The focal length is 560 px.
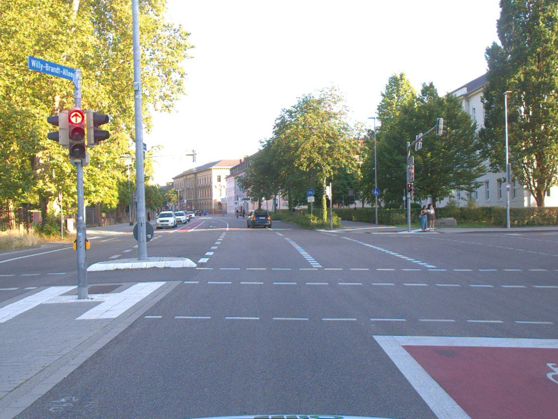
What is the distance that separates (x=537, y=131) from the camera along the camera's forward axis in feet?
130

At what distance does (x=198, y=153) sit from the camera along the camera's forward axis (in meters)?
41.5

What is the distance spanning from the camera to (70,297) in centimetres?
1011

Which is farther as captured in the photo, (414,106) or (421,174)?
(414,106)

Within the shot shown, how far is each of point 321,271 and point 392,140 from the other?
35.0 metres

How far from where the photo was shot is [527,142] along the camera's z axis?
1689 inches

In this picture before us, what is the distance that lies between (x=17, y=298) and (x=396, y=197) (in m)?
40.9

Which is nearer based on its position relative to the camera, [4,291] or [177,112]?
[4,291]

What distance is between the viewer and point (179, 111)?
41.9 meters

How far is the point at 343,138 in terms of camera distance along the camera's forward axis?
136 ft

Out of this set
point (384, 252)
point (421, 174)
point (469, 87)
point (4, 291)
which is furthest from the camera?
point (469, 87)

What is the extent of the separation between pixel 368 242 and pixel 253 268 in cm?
1194

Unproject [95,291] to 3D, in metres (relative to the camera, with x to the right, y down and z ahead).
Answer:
(-3.56, 1.52, 10.85)

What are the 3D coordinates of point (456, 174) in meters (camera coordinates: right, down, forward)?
(14.08, -2.69, 44.99)

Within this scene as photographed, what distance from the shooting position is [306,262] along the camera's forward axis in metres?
16.9

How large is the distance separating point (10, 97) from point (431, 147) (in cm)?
3048

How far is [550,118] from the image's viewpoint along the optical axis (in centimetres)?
3889

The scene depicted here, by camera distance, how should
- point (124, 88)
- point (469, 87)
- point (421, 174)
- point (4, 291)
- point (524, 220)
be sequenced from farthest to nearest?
point (469, 87), point (421, 174), point (124, 88), point (524, 220), point (4, 291)

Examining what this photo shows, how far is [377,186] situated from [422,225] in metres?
19.1

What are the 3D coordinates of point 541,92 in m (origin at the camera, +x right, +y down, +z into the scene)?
(18.09, -7.67, 39.13)

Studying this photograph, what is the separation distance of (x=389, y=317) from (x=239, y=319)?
7.12 feet

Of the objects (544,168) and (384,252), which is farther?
(544,168)

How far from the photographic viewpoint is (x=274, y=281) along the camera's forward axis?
1229 cm
